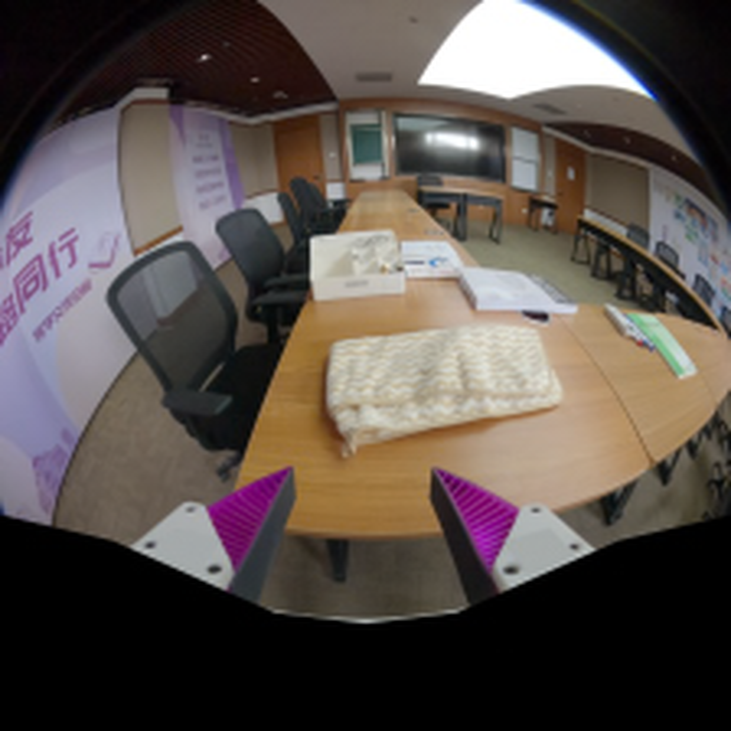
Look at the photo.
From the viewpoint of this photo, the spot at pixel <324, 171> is 4.64 m away.
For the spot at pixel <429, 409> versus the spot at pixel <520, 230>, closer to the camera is the spot at pixel <429, 409>.
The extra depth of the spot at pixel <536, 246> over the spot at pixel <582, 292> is 1.31 m.
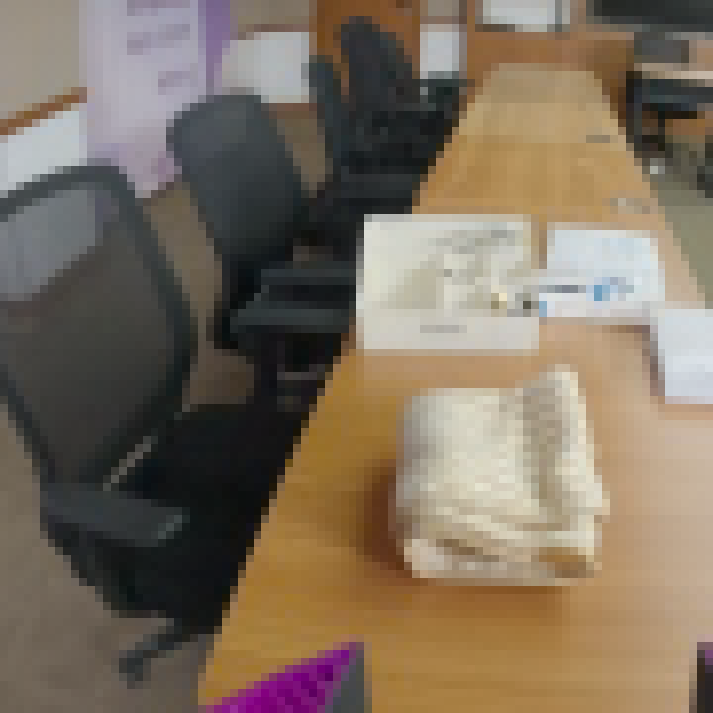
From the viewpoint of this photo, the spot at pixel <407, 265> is 0.89 m away.
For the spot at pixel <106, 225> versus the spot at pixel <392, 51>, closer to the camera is the spot at pixel <106, 225>.
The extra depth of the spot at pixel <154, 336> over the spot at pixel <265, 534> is 0.65 m.
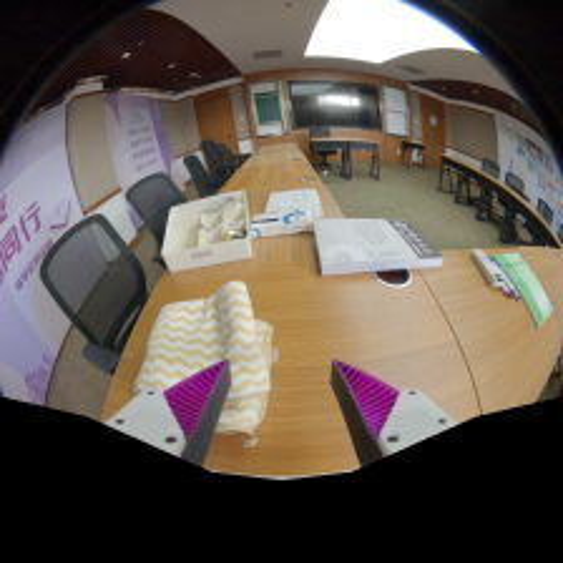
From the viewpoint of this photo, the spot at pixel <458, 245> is 1.75 m away.
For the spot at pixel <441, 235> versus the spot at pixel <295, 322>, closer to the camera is the spot at pixel <295, 322>.
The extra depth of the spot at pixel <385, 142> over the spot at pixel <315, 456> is 4.29 m.
